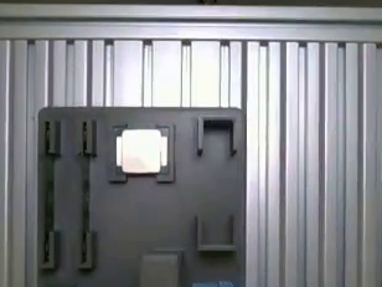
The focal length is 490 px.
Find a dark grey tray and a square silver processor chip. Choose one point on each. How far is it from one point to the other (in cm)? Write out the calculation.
Dark grey tray: at (85, 215), depth ≈ 48.3 cm
Square silver processor chip: at (142, 151), depth ≈ 47.5 cm
Offset across the image ≈ 8.3 cm
Depth offset = 48.3 - 47.5 = 0.8 cm
Straight-line distance = √(offset across the image² + depth offset²) = √(8.3² + 0.8²) = 8.3 cm
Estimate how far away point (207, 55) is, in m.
0.496
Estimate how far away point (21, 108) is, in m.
0.492
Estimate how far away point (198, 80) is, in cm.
49.5
